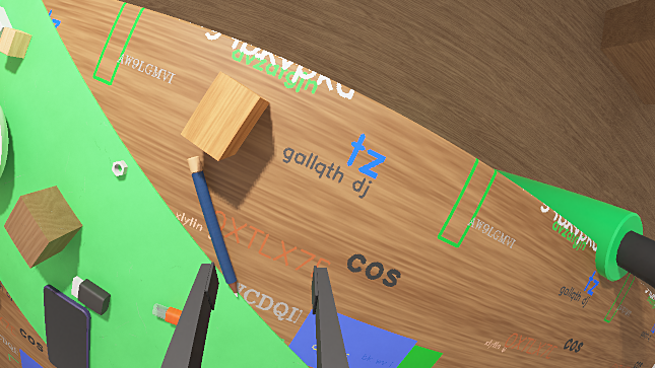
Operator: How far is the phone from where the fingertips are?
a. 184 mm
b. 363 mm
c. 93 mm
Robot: b
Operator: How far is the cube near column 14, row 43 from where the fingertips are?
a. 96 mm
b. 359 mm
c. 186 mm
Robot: b
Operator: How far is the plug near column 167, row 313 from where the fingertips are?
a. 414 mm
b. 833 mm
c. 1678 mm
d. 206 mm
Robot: d
